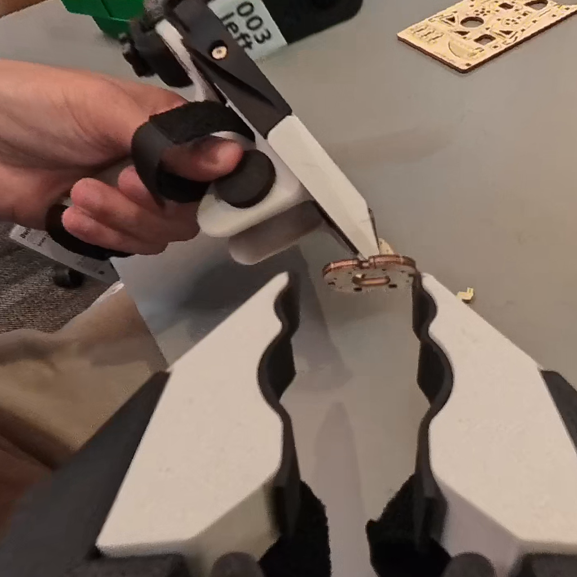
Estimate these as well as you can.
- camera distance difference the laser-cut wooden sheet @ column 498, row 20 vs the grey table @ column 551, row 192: 130 millimeters.
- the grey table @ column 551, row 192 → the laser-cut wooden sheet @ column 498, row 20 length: 222 millimeters.
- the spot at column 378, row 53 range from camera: 418 millimeters.
